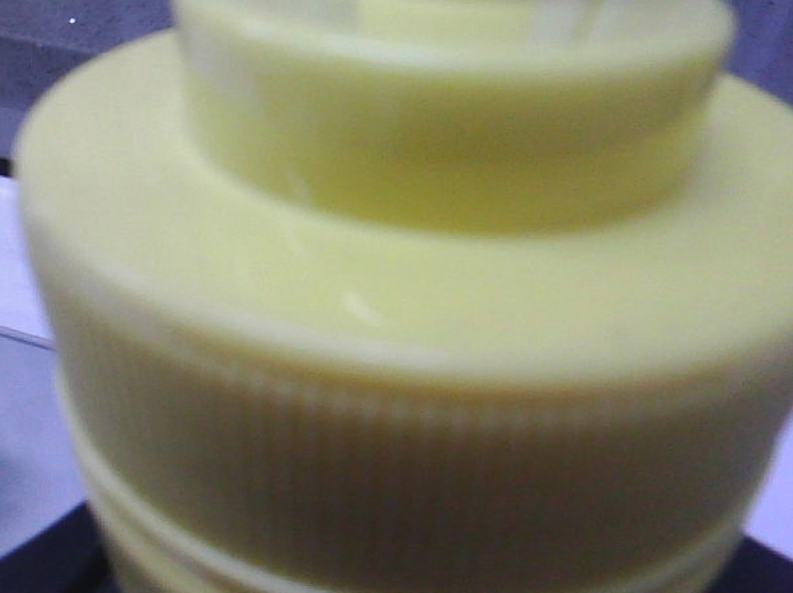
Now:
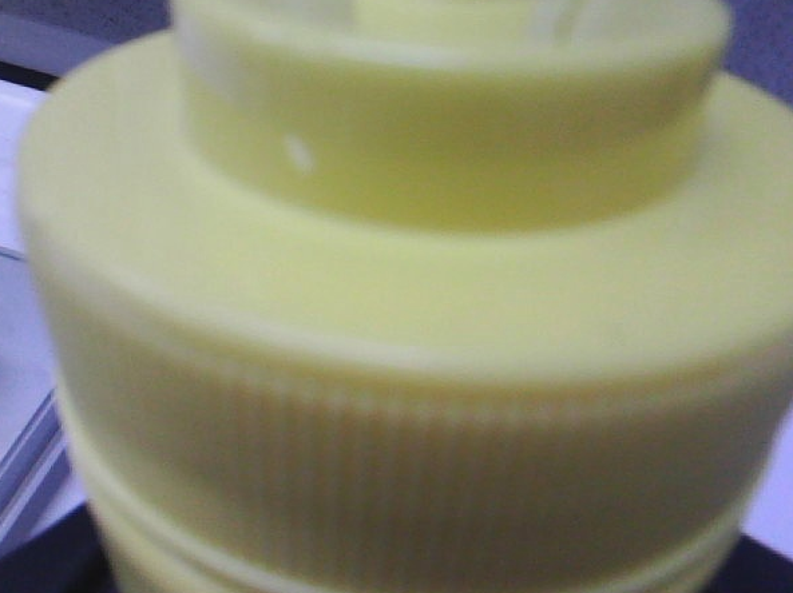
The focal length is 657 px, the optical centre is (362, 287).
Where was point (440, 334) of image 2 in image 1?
moved
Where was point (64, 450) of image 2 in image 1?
hidden
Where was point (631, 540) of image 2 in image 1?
on the gripper
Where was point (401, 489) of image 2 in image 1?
moved
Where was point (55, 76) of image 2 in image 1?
hidden
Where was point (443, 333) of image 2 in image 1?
moved
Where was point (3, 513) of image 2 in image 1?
out of view
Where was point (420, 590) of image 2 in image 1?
moved
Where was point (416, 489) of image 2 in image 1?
moved
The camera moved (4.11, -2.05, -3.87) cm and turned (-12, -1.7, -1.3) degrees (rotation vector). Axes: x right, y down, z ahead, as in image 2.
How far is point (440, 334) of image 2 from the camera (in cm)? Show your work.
Match in image 1: it moved, so can't triangulate
Estimated depth ≈ 8.7 cm
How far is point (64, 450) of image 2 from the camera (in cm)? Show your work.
Match in image 1: hidden, so can't triangulate
Estimated depth ≈ 26.0 cm
